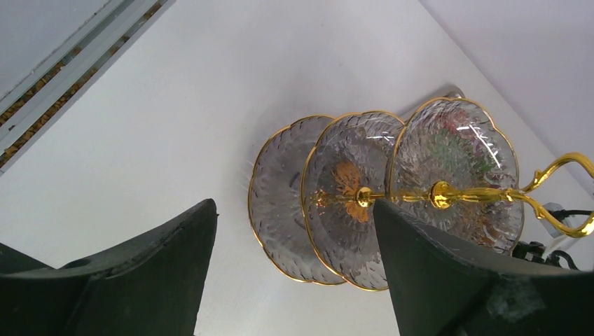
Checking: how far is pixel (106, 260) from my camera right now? That's 3.0 inches.
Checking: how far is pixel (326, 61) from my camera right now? That's 19.5 inches.
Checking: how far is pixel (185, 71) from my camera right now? That's 15.7 inches.
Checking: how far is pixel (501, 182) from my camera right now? That's 9.9 inches.
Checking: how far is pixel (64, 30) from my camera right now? That's 14.7 inches.
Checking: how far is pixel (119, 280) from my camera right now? That's 2.6 inches.
